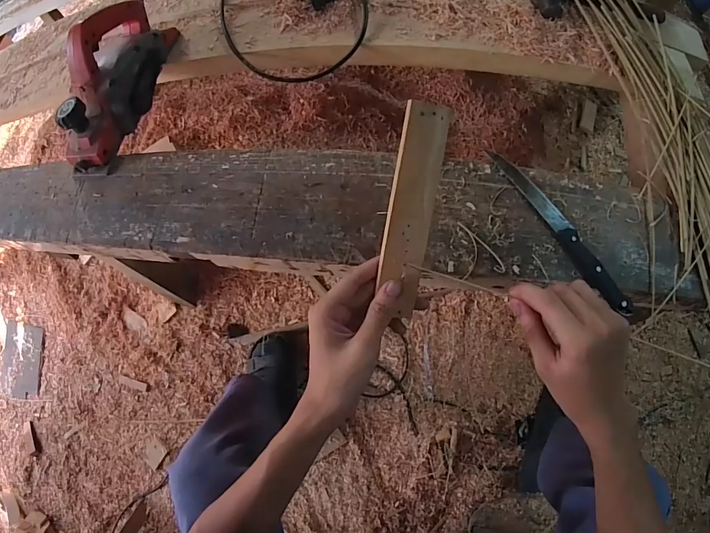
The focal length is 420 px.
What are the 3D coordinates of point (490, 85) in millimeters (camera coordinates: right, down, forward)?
(335, -460, 937)

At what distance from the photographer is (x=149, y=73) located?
47.0 cm

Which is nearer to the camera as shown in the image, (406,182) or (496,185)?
(406,182)

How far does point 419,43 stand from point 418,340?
1.987ft

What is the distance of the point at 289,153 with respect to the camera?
0.446m

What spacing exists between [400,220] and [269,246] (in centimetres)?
14.7

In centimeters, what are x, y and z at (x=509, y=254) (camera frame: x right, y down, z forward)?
(15.0, -1.2, 38.5)

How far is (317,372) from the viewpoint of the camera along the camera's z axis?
0.336 meters

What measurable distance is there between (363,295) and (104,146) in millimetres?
385

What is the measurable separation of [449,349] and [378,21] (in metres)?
0.661

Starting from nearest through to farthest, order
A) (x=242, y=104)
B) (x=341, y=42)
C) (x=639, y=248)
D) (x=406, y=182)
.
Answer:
(x=406, y=182) < (x=639, y=248) < (x=341, y=42) < (x=242, y=104)

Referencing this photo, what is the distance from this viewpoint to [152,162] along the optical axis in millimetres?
463

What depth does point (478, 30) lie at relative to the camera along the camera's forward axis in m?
0.486

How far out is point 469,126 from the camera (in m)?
0.937

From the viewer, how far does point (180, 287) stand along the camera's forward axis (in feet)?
2.862

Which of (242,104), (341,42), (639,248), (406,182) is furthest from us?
(242,104)

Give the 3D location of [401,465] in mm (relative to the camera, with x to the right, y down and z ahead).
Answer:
(96, 430, 820)

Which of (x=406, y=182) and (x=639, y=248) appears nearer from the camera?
(x=406, y=182)

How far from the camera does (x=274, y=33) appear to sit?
0.517 metres

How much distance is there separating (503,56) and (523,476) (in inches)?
32.68

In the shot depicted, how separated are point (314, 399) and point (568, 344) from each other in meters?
0.205

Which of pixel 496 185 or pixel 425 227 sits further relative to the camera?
pixel 496 185

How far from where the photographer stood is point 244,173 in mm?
441
